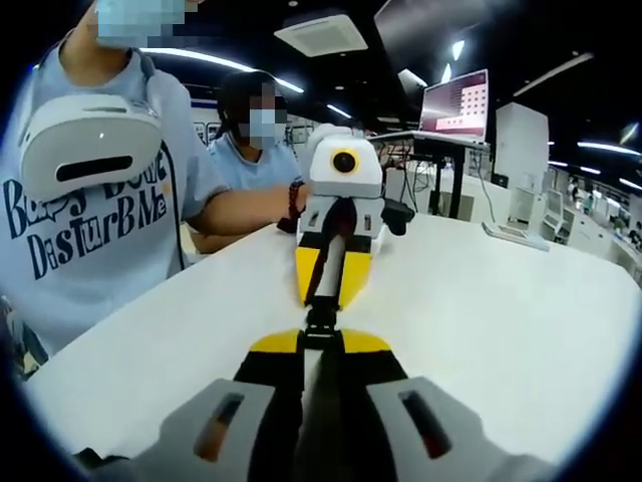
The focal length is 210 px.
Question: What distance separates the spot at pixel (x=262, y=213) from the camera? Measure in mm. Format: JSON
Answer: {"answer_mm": 352}

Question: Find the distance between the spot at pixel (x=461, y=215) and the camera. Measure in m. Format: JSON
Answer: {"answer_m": 1.497}

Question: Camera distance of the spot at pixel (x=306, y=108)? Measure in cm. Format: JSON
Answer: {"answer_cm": 471.6}

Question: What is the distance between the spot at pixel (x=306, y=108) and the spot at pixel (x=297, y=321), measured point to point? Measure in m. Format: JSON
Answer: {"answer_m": 5.714}

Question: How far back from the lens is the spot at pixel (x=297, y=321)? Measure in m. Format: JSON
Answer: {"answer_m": 0.148}

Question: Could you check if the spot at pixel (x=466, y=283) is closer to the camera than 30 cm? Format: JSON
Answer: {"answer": true}

